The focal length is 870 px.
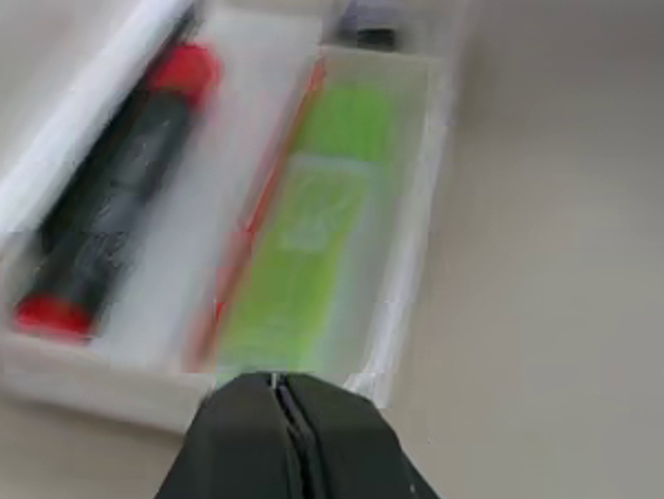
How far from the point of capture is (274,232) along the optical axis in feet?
0.658

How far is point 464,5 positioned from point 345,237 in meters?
0.123

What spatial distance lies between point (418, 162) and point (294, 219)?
0.041 meters

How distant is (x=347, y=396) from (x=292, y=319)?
0.097 meters

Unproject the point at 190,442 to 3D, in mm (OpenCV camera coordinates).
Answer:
(-13, 17, 76)

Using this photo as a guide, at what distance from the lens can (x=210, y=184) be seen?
230mm

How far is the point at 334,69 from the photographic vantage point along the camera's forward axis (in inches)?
9.73

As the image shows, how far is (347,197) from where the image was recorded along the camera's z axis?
0.692 feet

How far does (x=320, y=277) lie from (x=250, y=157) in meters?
0.060

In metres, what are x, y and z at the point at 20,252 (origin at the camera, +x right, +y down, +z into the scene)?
(-0.068, 0.001, 0.184)

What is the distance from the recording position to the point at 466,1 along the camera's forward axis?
0.294 m

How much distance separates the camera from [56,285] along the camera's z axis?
178mm

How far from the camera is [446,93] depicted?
0.812ft

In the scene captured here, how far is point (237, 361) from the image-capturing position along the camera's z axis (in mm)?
173

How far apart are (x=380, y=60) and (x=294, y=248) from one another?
0.076m

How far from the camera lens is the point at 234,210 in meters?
0.223

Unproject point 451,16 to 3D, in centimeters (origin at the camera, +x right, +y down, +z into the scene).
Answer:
(3.6, -7.2, 28.7)
